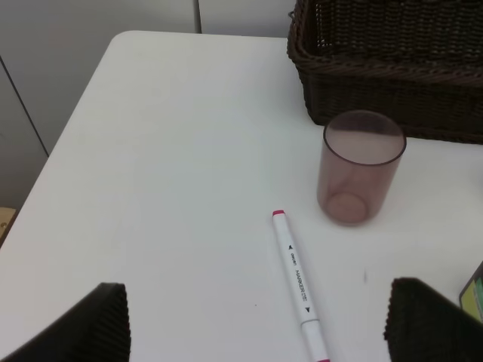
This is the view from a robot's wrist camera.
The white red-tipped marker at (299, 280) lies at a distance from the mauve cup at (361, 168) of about 3.9 inches.
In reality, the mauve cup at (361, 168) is 2.3 inches wide.
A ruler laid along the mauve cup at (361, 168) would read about 4.0 inches.
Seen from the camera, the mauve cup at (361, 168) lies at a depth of 13.5 inches.
